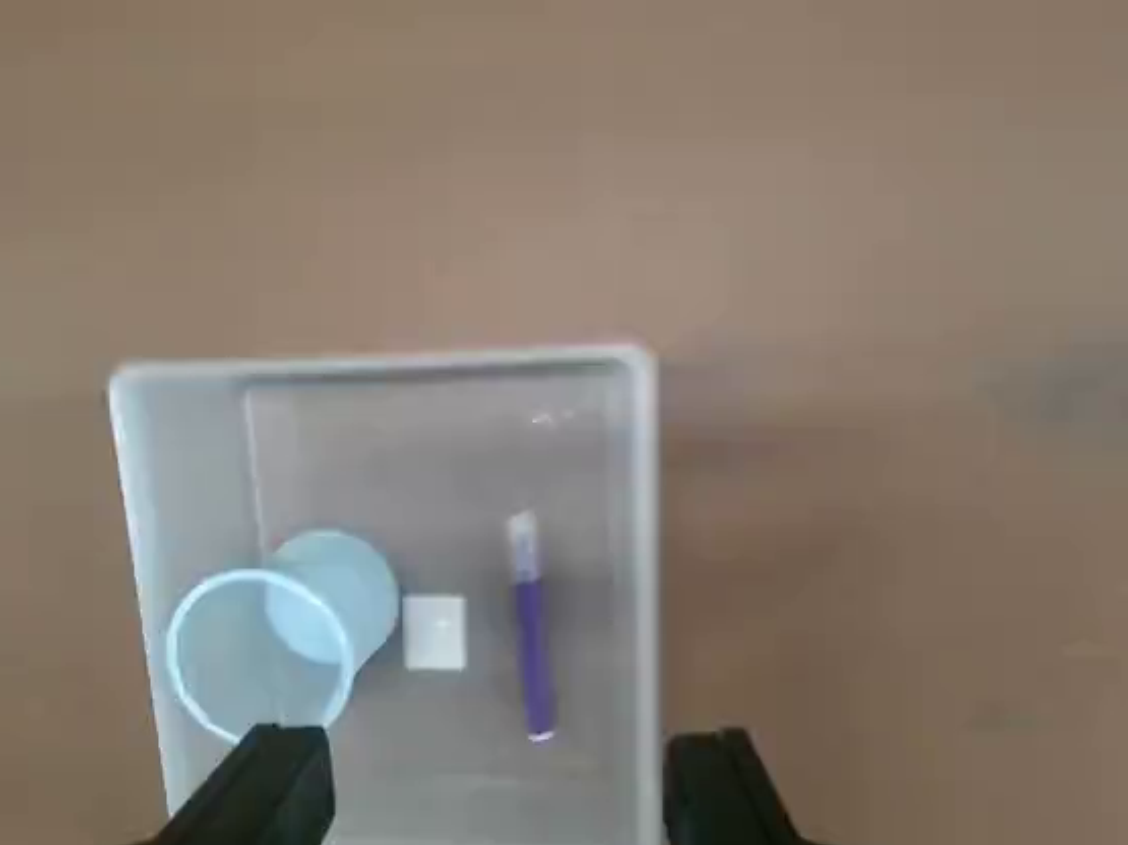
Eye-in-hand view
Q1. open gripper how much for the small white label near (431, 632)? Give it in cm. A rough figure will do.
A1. 4

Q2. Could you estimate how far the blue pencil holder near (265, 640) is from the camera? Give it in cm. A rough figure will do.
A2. 47

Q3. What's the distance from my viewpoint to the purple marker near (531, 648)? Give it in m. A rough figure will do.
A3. 0.46

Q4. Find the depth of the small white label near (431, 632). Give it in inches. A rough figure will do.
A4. 18

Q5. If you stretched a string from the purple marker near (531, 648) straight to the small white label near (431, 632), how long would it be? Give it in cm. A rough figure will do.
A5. 6

